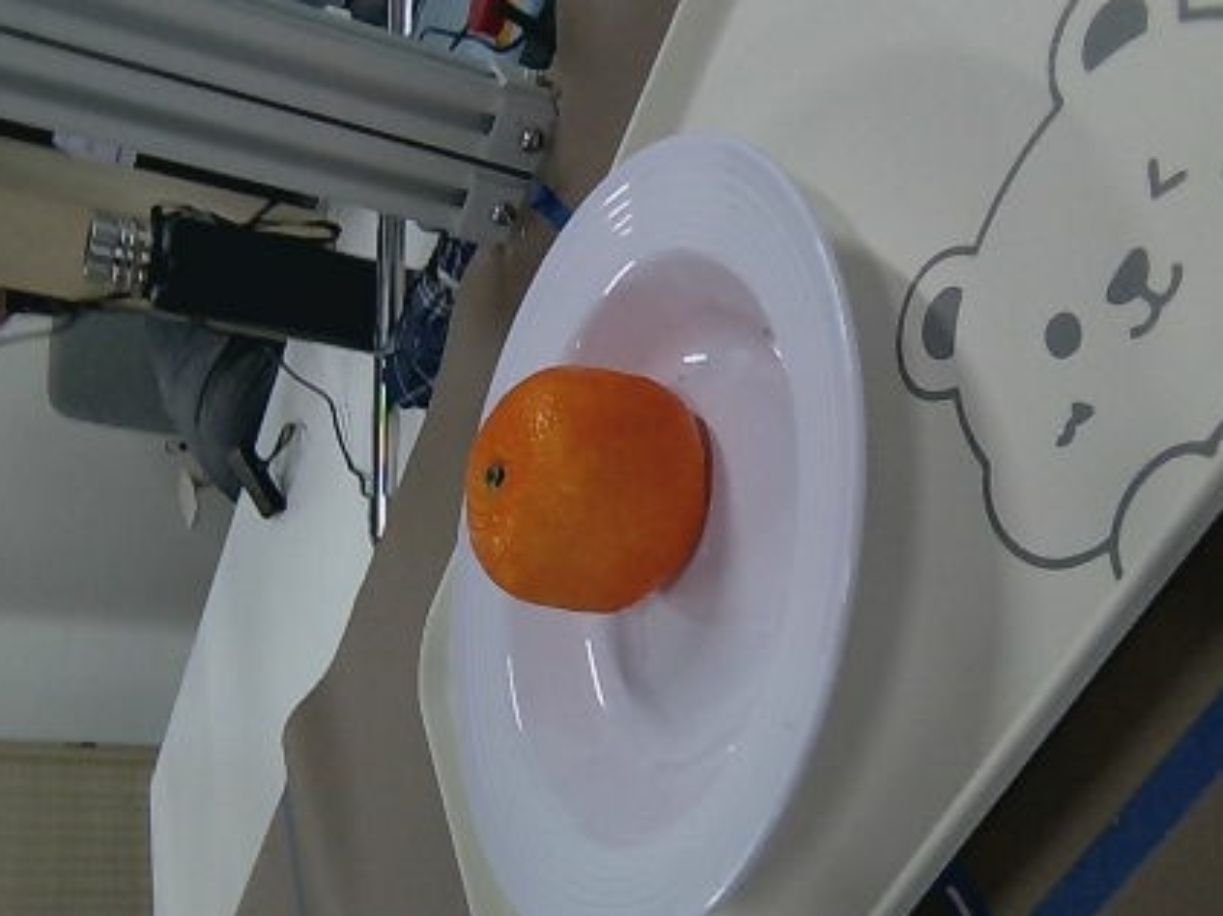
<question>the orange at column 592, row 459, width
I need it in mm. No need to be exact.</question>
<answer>70</answer>
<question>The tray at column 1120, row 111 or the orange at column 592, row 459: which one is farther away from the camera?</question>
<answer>orange</answer>
